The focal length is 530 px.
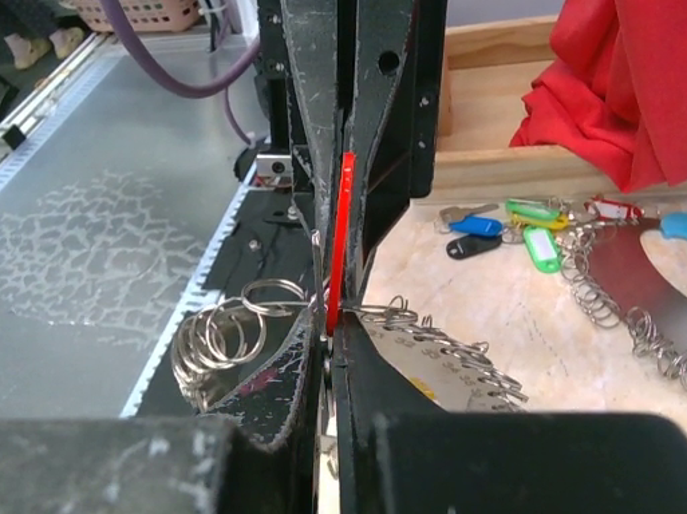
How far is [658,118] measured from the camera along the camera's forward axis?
35.0cm

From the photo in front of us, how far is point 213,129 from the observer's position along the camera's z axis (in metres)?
0.655

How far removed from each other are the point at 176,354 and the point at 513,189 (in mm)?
324

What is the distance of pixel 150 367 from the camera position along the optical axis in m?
0.440

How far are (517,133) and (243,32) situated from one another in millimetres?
484

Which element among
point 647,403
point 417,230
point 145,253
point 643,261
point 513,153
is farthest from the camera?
point 145,253

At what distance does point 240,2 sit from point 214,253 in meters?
0.450

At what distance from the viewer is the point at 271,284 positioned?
0.469 m

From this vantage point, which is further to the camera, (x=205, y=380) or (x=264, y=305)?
(x=264, y=305)

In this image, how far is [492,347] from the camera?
1.282 ft

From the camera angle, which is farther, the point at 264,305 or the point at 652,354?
the point at 264,305

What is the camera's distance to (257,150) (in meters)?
0.606

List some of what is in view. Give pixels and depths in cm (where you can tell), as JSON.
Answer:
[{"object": "key", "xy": [346, 226]}, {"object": "red garment", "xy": [663, 46], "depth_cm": 31.0}]

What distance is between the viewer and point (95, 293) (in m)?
0.508

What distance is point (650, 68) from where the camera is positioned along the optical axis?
1.061ft

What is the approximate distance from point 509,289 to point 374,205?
0.250 meters

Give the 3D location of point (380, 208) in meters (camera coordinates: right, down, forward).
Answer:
(0.015, -0.019, 0.207)

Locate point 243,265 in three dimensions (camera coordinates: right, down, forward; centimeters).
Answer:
(-9.4, 0.8, 49.2)
